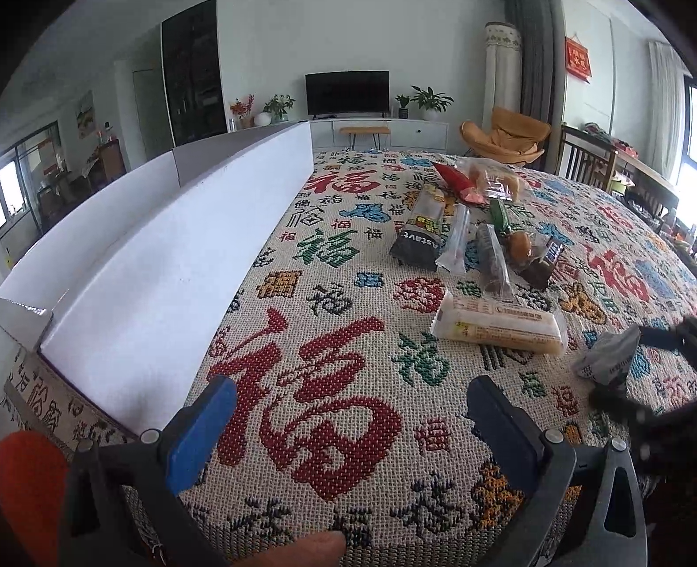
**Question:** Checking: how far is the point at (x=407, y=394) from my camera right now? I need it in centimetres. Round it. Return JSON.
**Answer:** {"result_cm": 14}

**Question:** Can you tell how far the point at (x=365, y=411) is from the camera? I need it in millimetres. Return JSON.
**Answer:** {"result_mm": 138}

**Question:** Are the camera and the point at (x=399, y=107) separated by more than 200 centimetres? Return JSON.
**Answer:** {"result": true}

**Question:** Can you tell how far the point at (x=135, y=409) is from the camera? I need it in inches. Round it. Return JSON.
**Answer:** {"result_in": 4}

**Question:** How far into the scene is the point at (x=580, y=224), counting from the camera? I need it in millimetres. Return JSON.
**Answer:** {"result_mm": 326}

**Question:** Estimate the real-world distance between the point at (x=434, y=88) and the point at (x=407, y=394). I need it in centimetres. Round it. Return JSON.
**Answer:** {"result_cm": 310}

